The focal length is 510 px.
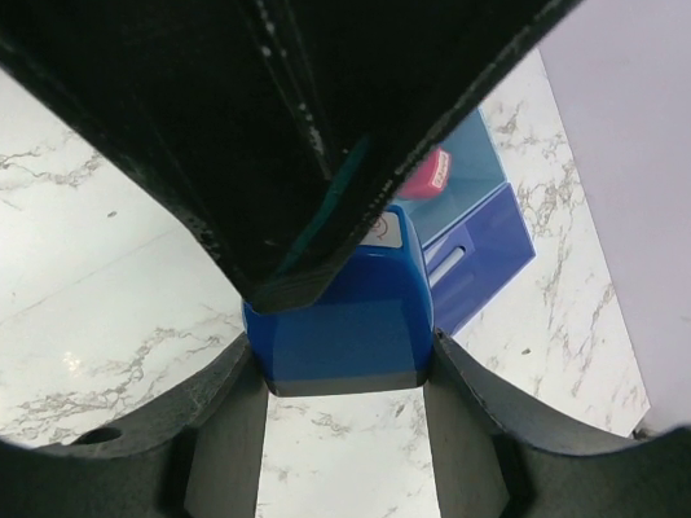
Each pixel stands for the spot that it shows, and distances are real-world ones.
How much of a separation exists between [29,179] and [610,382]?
2.147 feet

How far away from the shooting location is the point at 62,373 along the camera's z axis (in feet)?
1.050

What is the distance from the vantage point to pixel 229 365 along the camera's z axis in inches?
4.26

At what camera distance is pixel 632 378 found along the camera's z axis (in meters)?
0.658

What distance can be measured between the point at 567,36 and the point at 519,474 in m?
0.564

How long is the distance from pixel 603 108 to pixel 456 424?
53.3 centimetres

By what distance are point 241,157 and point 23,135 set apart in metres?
0.306

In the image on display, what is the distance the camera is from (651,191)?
531 mm

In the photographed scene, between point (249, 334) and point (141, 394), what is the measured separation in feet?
0.886

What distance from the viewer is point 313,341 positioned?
0.375 feet

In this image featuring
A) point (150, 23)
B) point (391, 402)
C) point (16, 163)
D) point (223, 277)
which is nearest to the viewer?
point (150, 23)

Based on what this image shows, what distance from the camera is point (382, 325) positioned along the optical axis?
0.111 metres

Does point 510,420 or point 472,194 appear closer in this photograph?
point 510,420

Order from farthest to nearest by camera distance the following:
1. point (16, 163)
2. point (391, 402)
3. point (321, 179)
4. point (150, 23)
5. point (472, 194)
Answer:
point (391, 402) → point (472, 194) → point (16, 163) → point (321, 179) → point (150, 23)

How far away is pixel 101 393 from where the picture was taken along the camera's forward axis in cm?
33.2

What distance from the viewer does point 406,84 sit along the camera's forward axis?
0.062m

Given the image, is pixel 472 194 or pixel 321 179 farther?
pixel 472 194

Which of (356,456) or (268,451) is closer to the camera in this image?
(268,451)

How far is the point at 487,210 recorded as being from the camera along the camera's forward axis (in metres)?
0.456

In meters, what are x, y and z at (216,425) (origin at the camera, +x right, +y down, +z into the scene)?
(-0.022, 0.028, 0.084)

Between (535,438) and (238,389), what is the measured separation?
5.7 centimetres

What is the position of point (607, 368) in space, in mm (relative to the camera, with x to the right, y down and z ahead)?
(332, 139, 629)

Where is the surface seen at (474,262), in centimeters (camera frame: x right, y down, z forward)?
(12.6, 0.3, 49.4)
